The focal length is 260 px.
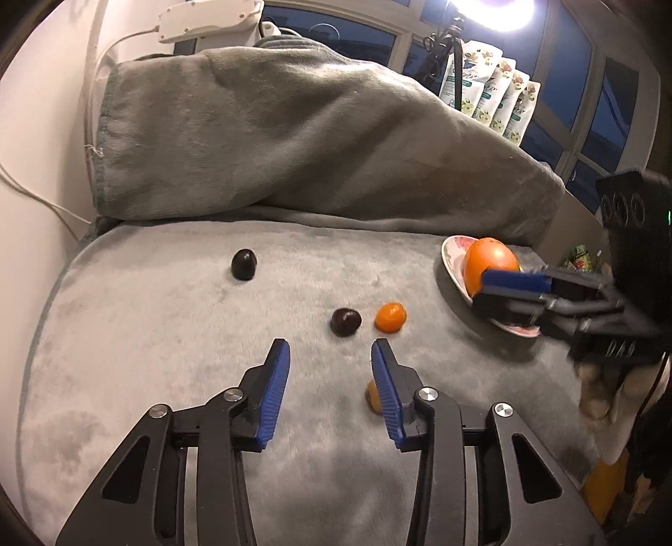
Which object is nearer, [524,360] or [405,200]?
[524,360]

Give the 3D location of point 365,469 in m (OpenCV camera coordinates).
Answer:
(0.022, 0.119, 0.128)

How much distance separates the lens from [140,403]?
11.9cm

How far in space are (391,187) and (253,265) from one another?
0.20 meters

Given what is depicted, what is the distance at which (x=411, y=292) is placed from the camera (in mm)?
262

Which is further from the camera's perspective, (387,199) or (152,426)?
(387,199)

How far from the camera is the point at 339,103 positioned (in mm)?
221

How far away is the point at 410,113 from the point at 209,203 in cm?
25.6

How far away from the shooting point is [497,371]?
20.5 cm

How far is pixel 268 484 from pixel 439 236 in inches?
15.21

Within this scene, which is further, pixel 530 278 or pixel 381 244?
pixel 381 244

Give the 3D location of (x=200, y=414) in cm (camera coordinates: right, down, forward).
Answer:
(-4.4, 4.5, 7.0)

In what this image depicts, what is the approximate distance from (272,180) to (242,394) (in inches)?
9.22

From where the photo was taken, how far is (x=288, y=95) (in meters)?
0.20

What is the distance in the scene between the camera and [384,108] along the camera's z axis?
0.776 feet

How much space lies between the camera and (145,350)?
0.15 m

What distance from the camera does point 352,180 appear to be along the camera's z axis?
0.30 m
